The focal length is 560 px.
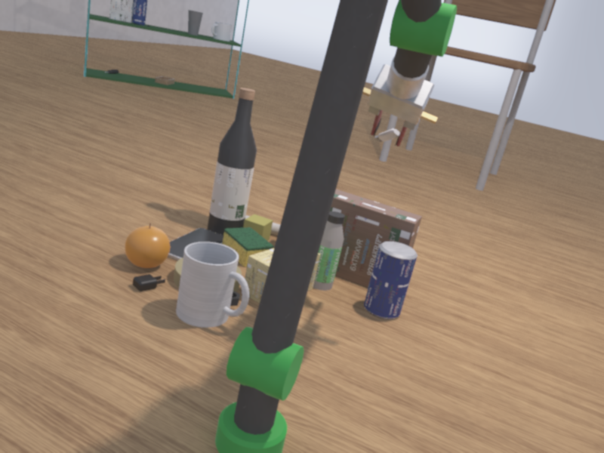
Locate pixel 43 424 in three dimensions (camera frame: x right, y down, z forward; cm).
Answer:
(-27.4, 21.0, 59.1)

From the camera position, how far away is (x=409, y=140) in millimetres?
2484

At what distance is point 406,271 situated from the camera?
93.0 centimetres

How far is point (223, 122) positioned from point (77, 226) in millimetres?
1264

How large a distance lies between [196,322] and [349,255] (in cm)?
35.6

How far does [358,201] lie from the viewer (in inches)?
41.40

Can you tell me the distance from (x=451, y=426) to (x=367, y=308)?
0.28m

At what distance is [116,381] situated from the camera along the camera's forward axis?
677 millimetres

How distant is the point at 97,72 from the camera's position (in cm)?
270.8

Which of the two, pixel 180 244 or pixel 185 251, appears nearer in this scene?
pixel 185 251

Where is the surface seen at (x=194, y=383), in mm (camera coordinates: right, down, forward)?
(-136, 198, 703)

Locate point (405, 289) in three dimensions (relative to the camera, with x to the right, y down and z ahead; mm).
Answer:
(175, 107, 948)

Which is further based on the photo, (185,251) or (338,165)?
(185,251)

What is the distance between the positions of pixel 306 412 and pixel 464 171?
1.81 meters

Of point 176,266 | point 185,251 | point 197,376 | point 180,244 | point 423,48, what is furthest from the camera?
point 180,244

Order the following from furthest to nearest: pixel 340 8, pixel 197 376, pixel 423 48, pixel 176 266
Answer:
pixel 176 266 > pixel 197 376 > pixel 423 48 > pixel 340 8

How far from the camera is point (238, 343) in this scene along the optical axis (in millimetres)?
567

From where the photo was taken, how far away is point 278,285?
0.55 metres

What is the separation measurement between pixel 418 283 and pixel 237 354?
25.44 inches

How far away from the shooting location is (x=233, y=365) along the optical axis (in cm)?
56.3

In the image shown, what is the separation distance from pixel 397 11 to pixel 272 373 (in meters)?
0.42

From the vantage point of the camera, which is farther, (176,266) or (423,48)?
(176,266)

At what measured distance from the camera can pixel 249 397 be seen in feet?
1.89
